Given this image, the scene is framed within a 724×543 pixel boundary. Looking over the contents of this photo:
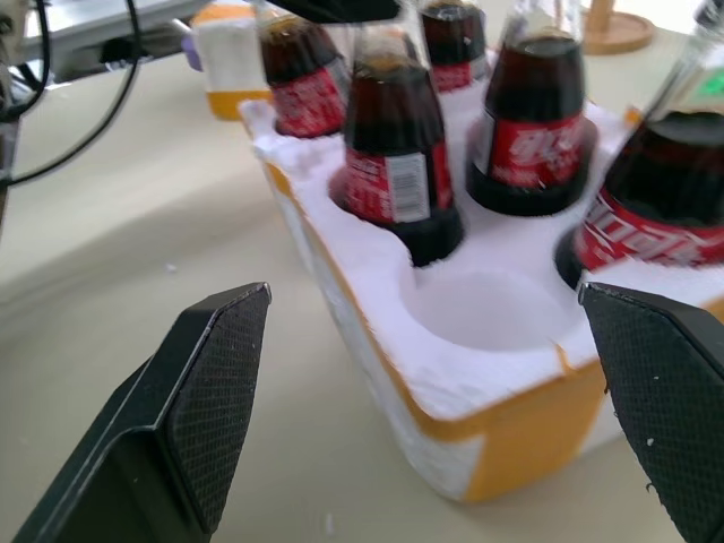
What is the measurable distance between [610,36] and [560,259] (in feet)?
1.64

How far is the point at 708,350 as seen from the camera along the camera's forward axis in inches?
2.58

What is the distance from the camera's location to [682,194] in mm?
146

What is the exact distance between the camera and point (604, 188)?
0.17m

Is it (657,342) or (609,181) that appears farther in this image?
(609,181)

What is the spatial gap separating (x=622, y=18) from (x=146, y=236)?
0.64 metres

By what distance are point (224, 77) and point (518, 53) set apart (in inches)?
14.09

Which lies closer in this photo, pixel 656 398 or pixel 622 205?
pixel 656 398

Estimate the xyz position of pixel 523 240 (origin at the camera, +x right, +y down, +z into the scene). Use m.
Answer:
(0.079, -0.014, 0.213)

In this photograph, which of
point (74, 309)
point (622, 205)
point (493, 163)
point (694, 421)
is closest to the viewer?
point (694, 421)

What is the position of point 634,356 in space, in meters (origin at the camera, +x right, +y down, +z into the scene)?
(0.051, 0.016, 0.081)

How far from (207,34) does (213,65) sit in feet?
0.10

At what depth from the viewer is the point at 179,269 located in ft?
1.13

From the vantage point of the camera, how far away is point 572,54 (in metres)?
0.19

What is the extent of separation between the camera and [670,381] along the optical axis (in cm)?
7.0

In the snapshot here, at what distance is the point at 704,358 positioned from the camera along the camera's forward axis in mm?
65

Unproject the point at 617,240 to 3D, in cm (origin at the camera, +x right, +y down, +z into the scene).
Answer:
(9.5, -1.1, 16.3)

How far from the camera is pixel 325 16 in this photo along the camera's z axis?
0.17 m

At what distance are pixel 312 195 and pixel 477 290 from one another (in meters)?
0.09

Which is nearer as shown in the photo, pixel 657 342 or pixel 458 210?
pixel 657 342

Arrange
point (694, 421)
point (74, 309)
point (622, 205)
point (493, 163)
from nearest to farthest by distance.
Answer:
1. point (694, 421)
2. point (622, 205)
3. point (493, 163)
4. point (74, 309)

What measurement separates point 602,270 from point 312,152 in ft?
0.47

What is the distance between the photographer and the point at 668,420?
0.230ft
